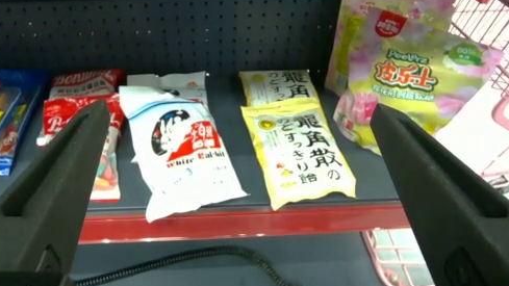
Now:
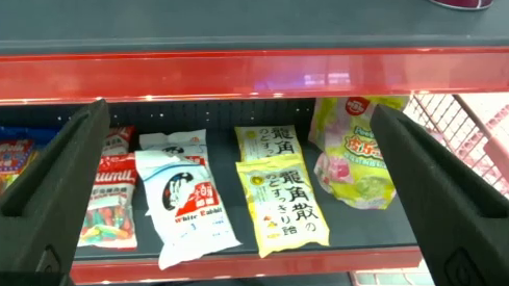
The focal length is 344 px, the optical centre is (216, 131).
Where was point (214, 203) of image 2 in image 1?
[215, 145]
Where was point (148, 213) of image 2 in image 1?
[134, 160]
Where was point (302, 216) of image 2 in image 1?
[322, 163]
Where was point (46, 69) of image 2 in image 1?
out of view
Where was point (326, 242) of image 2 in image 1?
[352, 193]
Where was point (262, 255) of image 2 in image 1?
[275, 207]
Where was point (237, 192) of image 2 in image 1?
[243, 140]
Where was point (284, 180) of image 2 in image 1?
[299, 124]
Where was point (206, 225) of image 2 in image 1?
[205, 170]
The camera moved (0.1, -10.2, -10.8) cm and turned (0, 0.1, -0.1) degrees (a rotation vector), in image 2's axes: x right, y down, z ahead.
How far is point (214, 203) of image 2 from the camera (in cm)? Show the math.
Same point in image 1: (215, 145)
Lens distortion: small
With the camera's turn undone = (215, 145) rotated by (0, -0.1, 0.1) degrees = (214, 145)
Parallax in y = 145 - 203 = -58 px
Pixels from centre = 145 - 131 = 14 px
Depth = (focal length × move down - pixels from centre × move ahead) / parallax = (344 × (-10.2) - 14 × (-10.8)) / (-58) = (-3508.8 - (-151.2)) / (-58) = -3357.6 / (-58) = 57.9 cm
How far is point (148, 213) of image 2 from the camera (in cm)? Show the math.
Same point in image 1: (134, 160)
Lens distortion: small
With the camera's turn undone = (134, 160) rotated by (0, -0.1, 0.1) degrees = (133, 160)
Parallax in y = 160 - 213 = -53 px
Pixels from centre = 160 - 131 = 29 px
Depth = (focal length × move down - pixels from centre × move ahead) / parallax = (344 × (-10.2) - 29 × (-10.8)) / (-53) = (-3508.8 - (-313.2)) / (-53) = -3195.6 / (-53) = 60.3 cm
